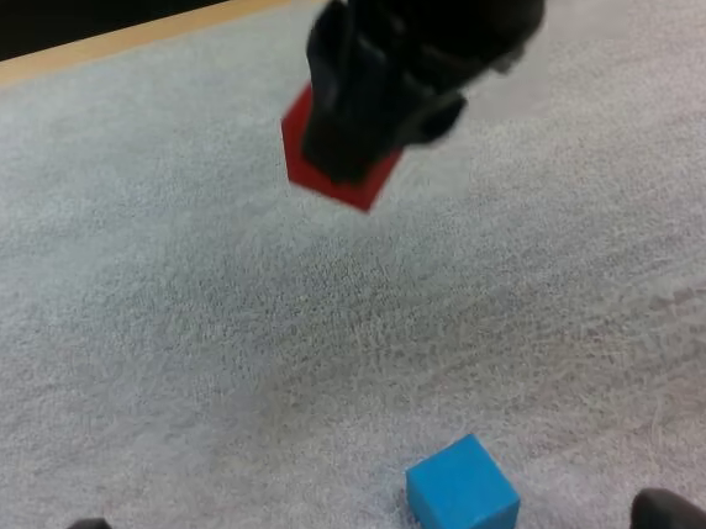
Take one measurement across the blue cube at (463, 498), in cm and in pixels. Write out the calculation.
Actual size ~ 4.6 cm
Endpoints: (421, 524), (503, 475)
Size in pixels = sqrt((503 - 421)**2 + (524 - 475)**2) = 96 px
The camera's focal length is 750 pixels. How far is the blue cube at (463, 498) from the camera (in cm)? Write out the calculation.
Distance from the camera = focal length * actual size / size in pixels = 750 * 4.6 / 96 = 35.9 cm
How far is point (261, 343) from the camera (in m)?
0.430
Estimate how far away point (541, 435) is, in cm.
38.6
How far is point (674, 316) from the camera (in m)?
0.418
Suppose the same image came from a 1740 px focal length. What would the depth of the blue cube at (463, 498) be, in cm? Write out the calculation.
Distance from the camera = focal length * actual size / size in pixels = 1740 * 4.6 / 96 = 83.4 cm
